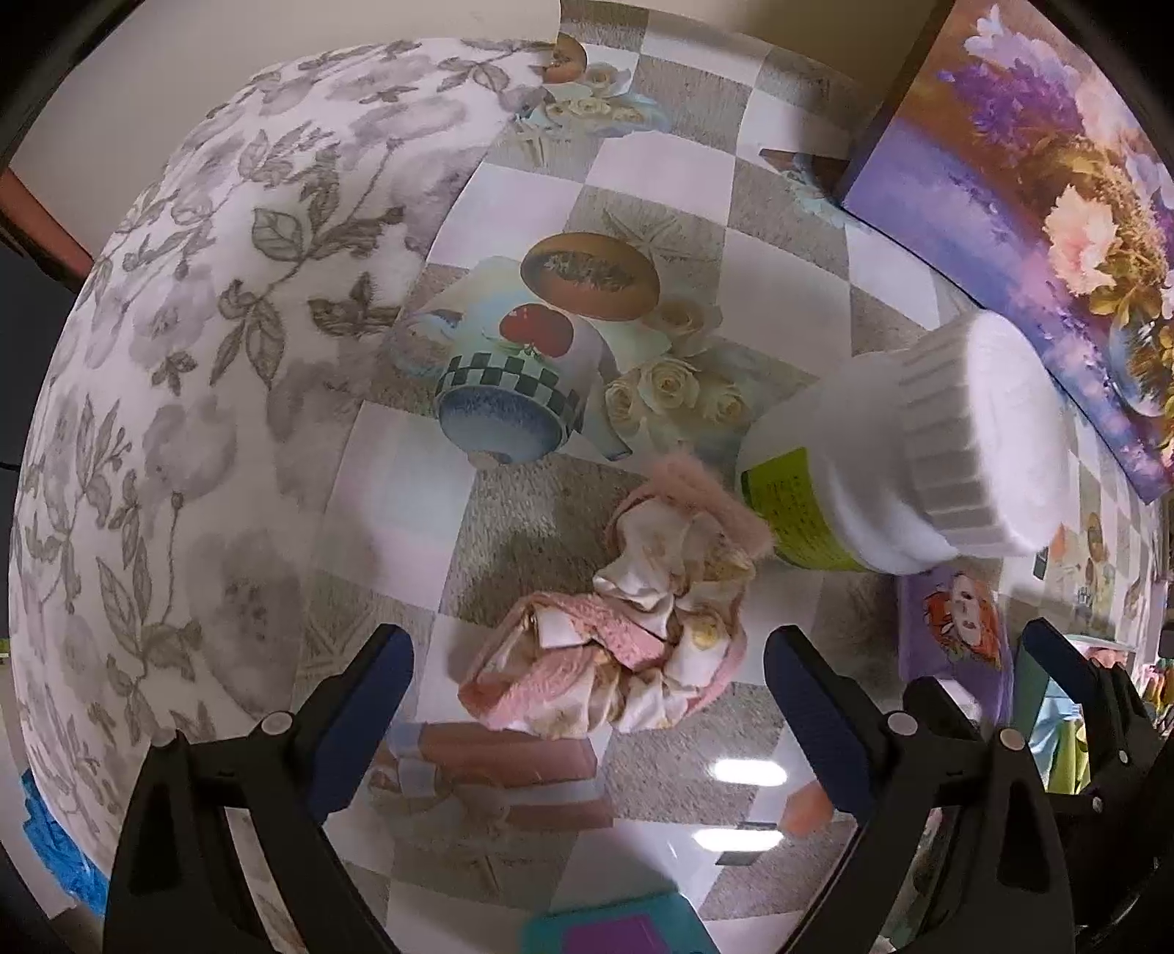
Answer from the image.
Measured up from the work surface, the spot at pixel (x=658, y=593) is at one inch.
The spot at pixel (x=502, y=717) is one inch above the work surface.
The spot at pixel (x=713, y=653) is one inch above the work surface.
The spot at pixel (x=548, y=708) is one inch above the work surface.
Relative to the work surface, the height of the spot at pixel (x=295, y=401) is zero inches.
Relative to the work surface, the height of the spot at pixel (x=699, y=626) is one inch.
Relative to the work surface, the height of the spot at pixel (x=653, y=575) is one inch.
